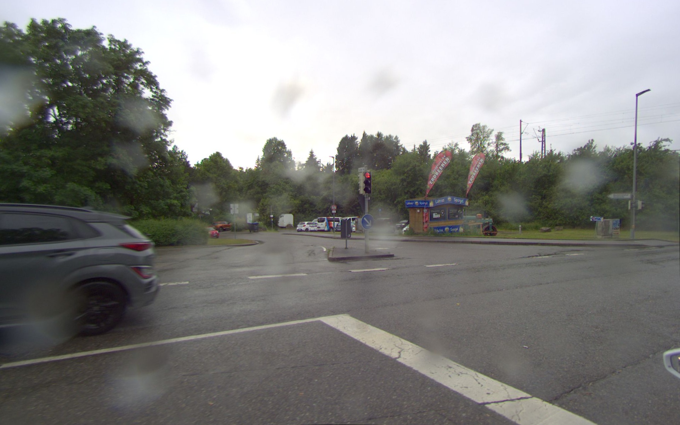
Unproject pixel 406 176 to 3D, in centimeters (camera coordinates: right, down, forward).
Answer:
(1022, -582, 5546)

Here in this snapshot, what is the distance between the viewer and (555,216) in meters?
41.6

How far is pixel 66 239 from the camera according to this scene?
13.6ft

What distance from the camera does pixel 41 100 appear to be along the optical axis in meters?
18.0

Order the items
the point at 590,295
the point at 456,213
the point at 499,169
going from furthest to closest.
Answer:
the point at 499,169 > the point at 456,213 > the point at 590,295

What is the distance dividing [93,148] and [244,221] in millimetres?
34670

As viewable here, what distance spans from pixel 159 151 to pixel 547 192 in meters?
43.4

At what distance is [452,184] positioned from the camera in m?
52.1

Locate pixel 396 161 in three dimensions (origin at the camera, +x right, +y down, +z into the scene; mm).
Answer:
(10521, -10154, 68619)

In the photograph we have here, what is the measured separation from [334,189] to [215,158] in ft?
75.2

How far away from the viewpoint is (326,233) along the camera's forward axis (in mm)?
38498

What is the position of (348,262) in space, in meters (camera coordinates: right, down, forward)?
(0.19, 1.37, 10.57)

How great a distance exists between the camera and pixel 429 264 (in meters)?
10.5

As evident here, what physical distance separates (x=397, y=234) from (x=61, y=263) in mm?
21032

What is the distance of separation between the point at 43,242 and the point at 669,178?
175 feet

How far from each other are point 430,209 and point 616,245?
11196 mm

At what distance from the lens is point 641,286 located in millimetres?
7772

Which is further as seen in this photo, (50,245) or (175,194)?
(175,194)

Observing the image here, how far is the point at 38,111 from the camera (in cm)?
2064

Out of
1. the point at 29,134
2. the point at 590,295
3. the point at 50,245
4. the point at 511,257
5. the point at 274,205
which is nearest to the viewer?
the point at 50,245

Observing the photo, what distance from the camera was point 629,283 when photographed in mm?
8138

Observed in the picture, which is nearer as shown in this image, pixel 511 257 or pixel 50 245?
pixel 50 245

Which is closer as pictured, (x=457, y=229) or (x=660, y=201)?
(x=457, y=229)
